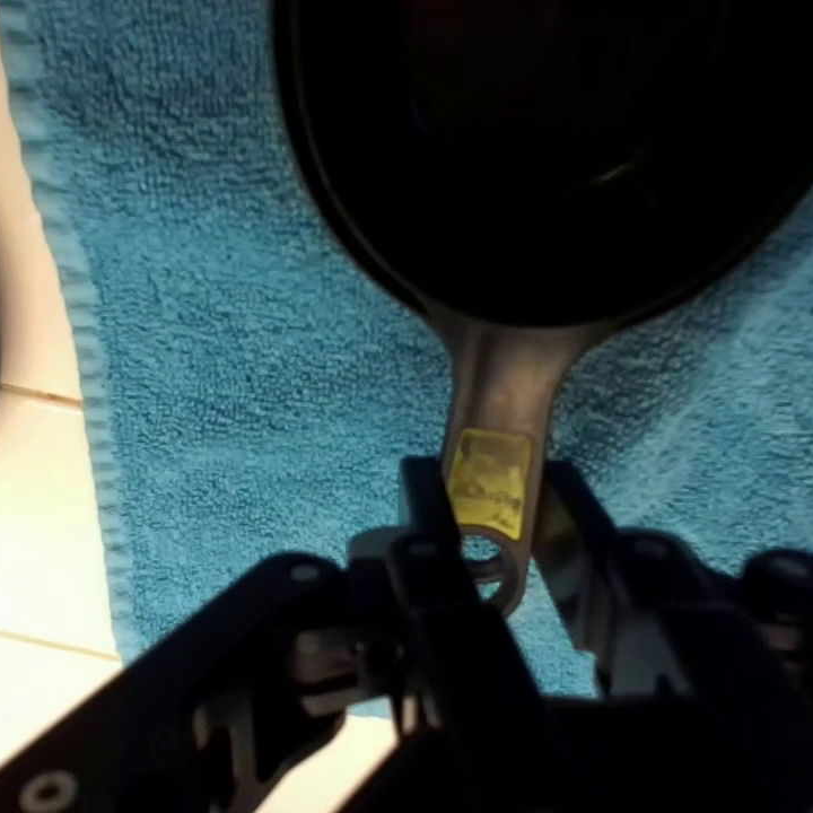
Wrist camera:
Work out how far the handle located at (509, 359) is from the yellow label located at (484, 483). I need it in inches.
1.0
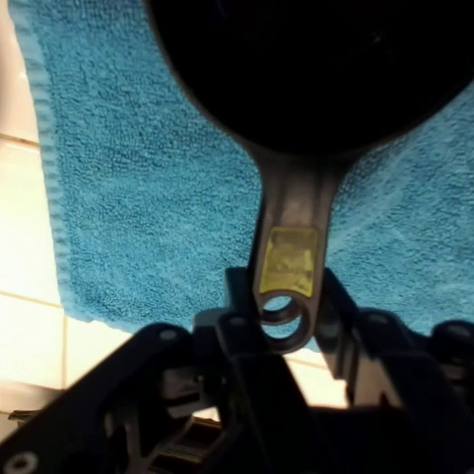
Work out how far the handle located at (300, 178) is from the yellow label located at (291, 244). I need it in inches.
0.8
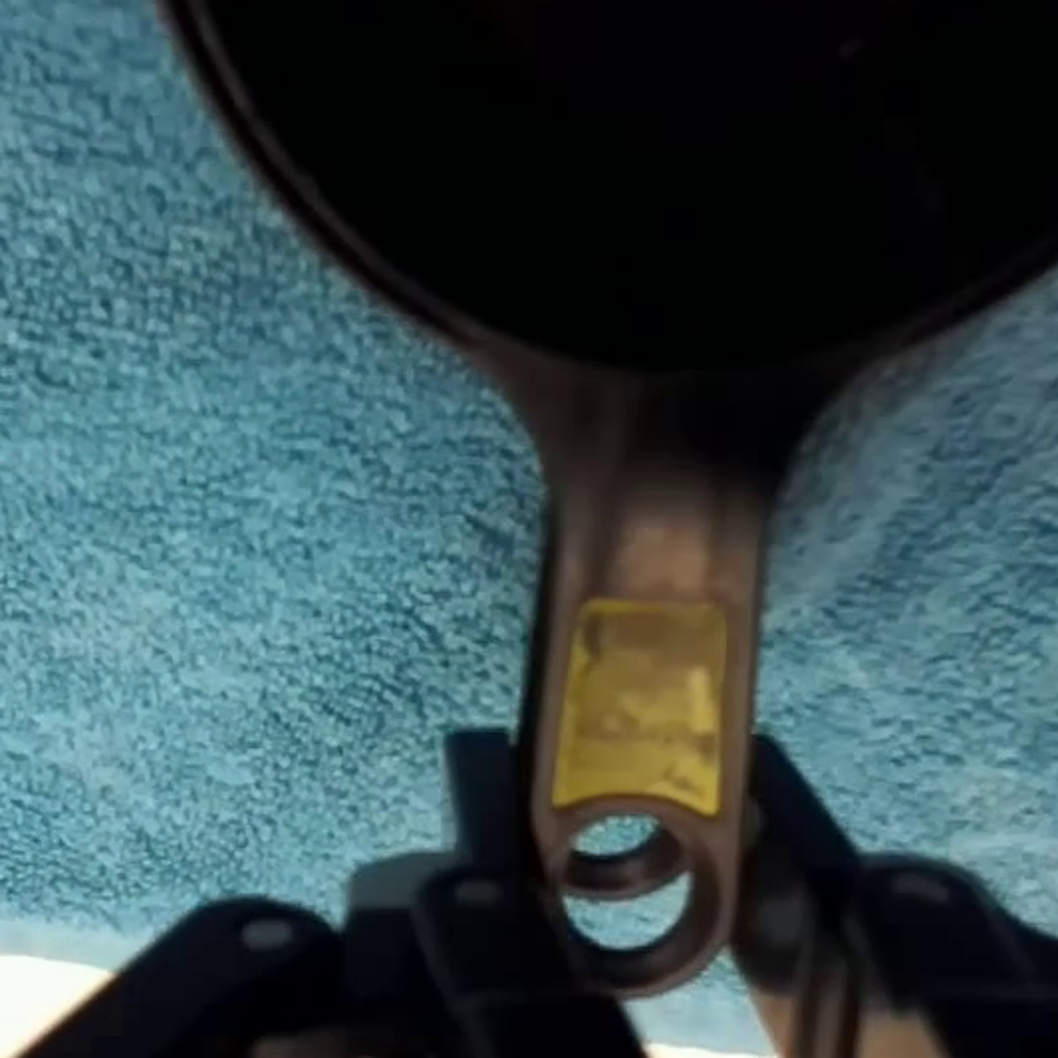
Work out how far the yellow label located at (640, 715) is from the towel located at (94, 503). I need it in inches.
3.2
